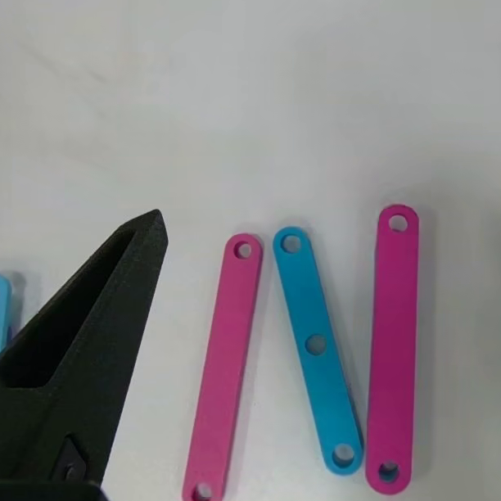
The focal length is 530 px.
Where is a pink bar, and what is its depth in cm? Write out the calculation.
Location: (241, 268)
Edges: (203, 370), (242, 377)
Size in the image = √((242 − 203)² + (377 − 370)²) = 40 px
Physical size ≈ 1.9 cm
Distance from the camera = focal length × physical size ÷ size in the image = 530 × 1.9 ÷ 40 = 25.2 cm
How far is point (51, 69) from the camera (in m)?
0.300
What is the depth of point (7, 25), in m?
0.309
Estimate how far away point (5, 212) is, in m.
0.279
